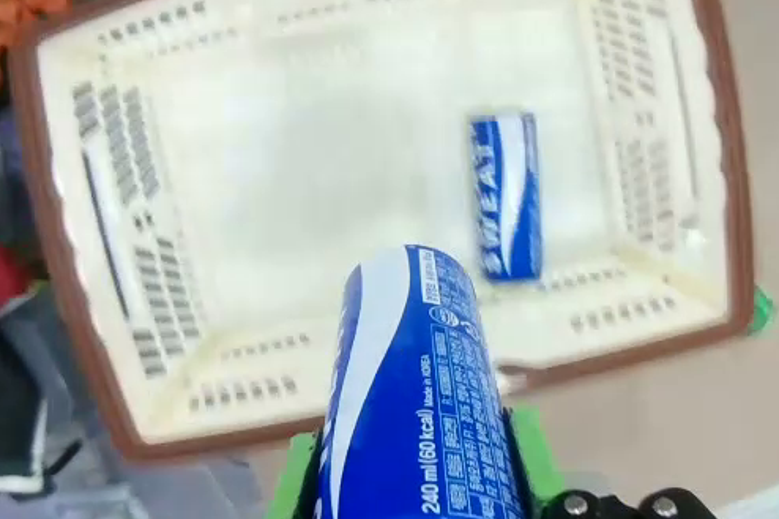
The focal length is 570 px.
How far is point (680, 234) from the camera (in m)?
0.343
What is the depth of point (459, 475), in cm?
11.2
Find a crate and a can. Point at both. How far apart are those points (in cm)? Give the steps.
Crate: at (245, 115), depth ≈ 44.4 cm
Can: at (503, 139), depth ≈ 44.5 cm
Offset across the image ≈ 21.1 cm
Depth offset = 44.5 - 44.4 = 0.1 cm
Straight-line distance = √(offset across the image² + depth offset²) = √(21.1² + 0.1²) = 21.1 cm
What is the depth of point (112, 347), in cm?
28.1
